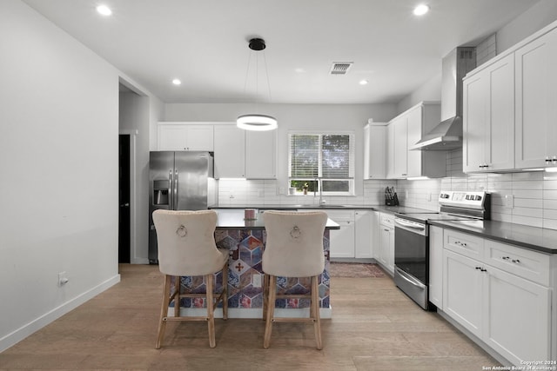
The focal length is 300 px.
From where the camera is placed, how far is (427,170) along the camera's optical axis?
3842 mm

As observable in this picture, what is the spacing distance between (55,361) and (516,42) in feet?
15.1

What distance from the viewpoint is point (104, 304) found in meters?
3.16

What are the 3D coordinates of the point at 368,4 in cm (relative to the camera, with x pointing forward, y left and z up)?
(249, -76, 153)

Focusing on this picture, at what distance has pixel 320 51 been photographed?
11.0 feet

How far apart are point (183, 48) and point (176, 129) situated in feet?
6.68

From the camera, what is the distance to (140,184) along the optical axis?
481cm

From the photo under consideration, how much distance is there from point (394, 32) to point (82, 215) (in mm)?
3750

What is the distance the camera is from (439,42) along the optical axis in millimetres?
3119

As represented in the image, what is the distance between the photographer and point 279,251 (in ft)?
7.48

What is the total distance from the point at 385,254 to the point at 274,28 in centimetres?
337

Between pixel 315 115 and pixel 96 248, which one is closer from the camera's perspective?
pixel 96 248

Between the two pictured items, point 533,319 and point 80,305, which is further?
point 80,305

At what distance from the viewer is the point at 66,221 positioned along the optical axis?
2.94 m

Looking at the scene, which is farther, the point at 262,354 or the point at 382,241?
the point at 382,241

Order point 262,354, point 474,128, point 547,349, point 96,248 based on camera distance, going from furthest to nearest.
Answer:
point 96,248
point 474,128
point 262,354
point 547,349

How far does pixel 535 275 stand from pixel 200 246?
2183mm

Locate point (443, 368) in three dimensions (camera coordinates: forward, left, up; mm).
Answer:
(2061, -1149, -1280)

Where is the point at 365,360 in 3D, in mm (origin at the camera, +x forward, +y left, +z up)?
(2160, -633, -1278)

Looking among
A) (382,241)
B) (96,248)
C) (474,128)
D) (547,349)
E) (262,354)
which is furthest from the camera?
(382,241)

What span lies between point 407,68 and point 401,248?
7.54ft

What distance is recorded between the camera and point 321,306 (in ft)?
9.25

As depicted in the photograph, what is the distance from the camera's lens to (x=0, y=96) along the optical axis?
2281mm
